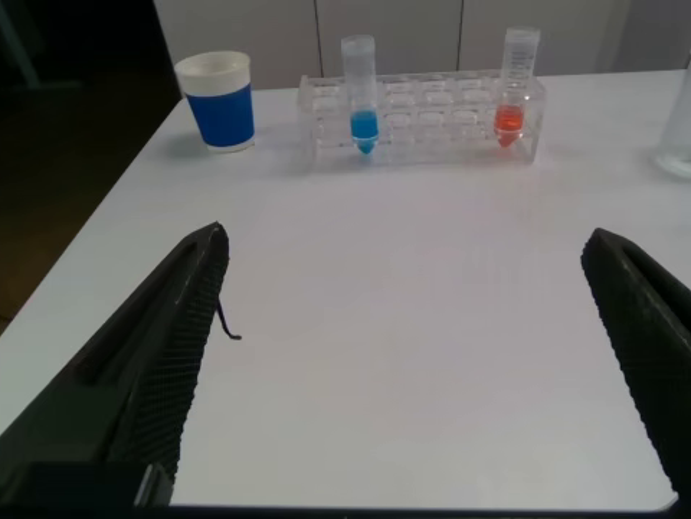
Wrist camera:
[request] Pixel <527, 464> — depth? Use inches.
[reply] About 9.6 inches.
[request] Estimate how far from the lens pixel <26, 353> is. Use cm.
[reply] About 32.7 centimetres.
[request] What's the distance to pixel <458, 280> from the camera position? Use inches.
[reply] About 13.8 inches.
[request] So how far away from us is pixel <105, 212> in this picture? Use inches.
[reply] About 17.8 inches.
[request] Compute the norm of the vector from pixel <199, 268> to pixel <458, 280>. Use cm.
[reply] About 27.7 centimetres.
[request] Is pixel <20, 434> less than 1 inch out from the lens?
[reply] No.
